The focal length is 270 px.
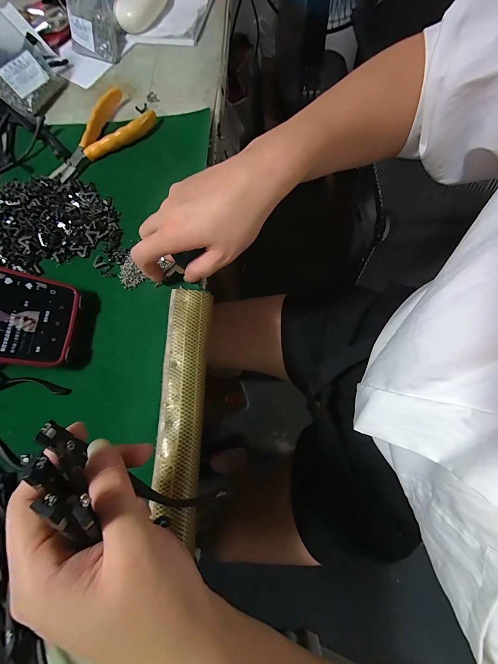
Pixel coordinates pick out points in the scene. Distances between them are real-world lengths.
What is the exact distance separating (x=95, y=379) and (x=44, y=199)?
0.22m

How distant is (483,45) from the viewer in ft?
0.61

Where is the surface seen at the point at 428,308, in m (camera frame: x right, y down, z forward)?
(0.129, -0.017, 0.198)

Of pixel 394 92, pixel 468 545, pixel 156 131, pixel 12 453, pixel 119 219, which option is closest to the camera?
pixel 468 545

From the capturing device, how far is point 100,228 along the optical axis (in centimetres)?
30.6

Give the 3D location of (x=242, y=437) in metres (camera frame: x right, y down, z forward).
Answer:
(-0.023, 0.362, 0.947)

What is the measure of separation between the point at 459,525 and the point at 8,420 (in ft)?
1.25

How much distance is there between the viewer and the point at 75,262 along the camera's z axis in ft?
1.00

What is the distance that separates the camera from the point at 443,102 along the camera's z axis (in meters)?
0.21

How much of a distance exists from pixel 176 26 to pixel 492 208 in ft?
1.59

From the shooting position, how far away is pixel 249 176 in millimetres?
201

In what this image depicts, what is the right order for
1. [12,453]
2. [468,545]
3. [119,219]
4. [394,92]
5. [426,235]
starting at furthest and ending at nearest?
[426,235], [119,219], [12,453], [394,92], [468,545]

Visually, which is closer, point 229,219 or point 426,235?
point 229,219

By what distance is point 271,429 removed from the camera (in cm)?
97.5

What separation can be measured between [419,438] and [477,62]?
0.870 ft

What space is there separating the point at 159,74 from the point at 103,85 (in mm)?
81

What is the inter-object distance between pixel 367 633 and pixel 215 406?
2.576 ft

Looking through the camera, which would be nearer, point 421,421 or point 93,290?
point 421,421

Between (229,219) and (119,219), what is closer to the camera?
(229,219)

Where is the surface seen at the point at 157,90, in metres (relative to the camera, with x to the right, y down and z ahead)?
(-0.124, -0.326, 0.371)

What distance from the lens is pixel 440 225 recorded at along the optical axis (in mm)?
712

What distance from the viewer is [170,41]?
38.8 centimetres

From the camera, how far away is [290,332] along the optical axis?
0.42 meters
